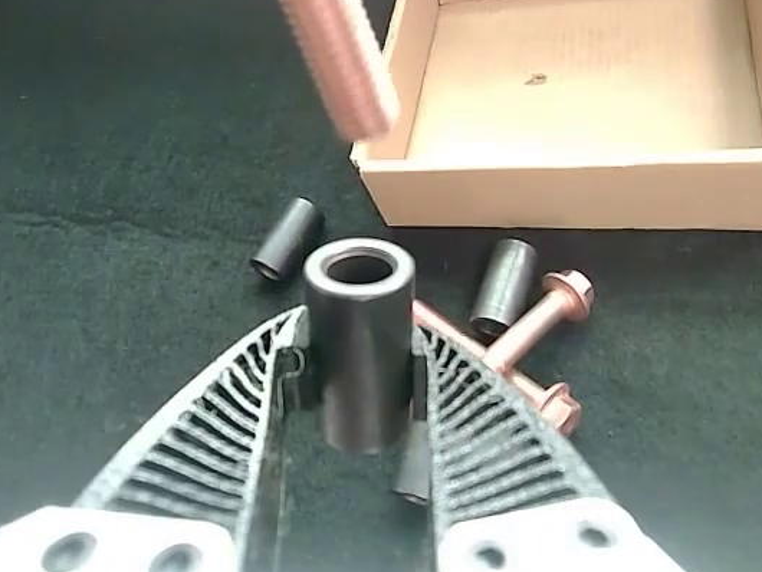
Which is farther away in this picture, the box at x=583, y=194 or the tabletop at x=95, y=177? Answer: I think the tabletop.
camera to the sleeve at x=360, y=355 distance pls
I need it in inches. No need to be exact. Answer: Estimated at 5 inches.
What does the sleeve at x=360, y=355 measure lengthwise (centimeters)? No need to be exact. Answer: It measures roughly 4 centimeters.
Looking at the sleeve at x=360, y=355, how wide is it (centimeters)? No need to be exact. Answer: Best guess: 2 centimeters.
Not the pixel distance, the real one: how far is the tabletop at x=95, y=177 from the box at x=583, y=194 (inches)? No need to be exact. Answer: Looks like 11 inches.
